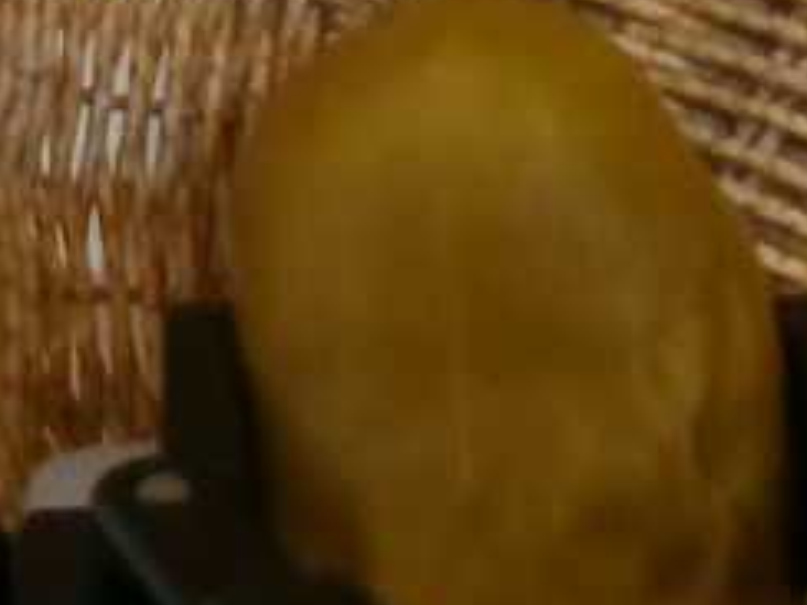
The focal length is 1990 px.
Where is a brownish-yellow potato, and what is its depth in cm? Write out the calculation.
Position in the image: (514, 335)
Opposite edges: (261, 399), (775, 324)
Size in pixels = sqrt((775 - 261)^2 + (399 - 324)^2) = 519 px
Actual size ≈ 4.3 cm
Depth = focal length * actual size / size in pixels = 1990 * 4.3 / 519 = 16.5 cm
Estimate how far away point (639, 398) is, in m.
0.16
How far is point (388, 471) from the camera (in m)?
0.16
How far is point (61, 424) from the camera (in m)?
0.22
